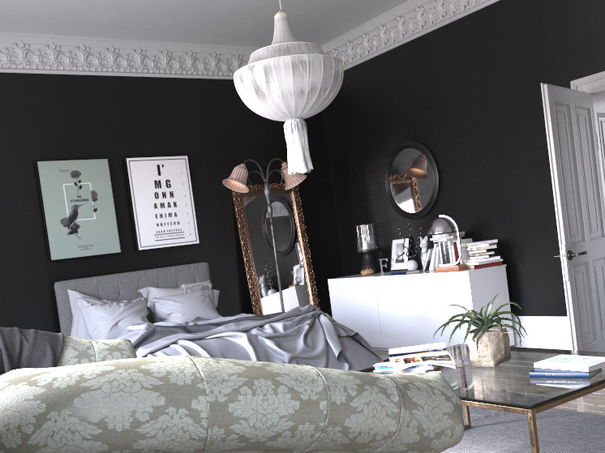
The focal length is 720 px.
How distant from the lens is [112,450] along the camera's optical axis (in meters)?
1.48

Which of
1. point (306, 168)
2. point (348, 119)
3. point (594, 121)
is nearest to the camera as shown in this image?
point (306, 168)

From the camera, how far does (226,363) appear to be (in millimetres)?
1634

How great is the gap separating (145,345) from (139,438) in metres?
4.57

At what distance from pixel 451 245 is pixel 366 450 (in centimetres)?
606

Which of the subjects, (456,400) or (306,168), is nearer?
(456,400)

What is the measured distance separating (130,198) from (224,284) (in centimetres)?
154

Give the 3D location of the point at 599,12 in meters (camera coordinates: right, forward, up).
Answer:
(2.62, 6.41, 1.88)

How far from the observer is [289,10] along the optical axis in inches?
315

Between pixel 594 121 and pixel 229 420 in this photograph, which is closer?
pixel 229 420

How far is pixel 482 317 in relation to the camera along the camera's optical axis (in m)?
3.91

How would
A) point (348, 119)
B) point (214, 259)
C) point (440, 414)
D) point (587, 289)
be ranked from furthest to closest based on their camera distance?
point (348, 119)
point (214, 259)
point (587, 289)
point (440, 414)

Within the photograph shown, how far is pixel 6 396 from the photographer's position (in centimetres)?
152

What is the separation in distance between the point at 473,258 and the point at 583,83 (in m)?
1.97

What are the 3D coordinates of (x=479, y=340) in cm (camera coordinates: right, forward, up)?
(94, 378, -61)

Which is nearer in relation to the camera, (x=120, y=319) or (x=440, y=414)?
(x=440, y=414)

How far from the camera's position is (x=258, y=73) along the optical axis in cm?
488

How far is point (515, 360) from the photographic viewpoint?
12.7 ft

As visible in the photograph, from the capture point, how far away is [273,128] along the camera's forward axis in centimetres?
945

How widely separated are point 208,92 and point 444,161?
3.02m

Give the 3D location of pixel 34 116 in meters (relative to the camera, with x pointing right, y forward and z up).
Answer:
(-2.84, 7.79, 1.16)

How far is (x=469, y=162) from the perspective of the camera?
7.80m

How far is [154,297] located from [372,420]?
6.57m
